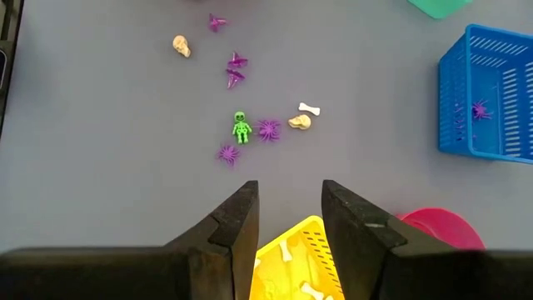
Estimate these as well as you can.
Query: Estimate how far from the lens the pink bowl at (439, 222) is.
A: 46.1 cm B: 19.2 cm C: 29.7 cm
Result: C
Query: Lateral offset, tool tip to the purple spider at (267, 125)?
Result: 1.1 cm left.
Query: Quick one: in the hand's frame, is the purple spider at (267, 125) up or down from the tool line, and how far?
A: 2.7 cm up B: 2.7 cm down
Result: B
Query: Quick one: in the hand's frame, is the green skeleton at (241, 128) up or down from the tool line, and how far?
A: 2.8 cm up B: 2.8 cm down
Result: B
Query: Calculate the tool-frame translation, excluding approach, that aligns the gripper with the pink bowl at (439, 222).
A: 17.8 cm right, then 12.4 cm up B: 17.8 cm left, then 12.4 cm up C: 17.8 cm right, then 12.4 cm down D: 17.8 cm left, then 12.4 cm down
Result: C
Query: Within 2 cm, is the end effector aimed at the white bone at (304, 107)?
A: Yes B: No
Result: B
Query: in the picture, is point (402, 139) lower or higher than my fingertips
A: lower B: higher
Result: B
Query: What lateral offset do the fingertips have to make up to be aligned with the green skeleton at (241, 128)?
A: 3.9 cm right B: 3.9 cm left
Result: B
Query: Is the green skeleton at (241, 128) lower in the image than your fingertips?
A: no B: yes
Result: A
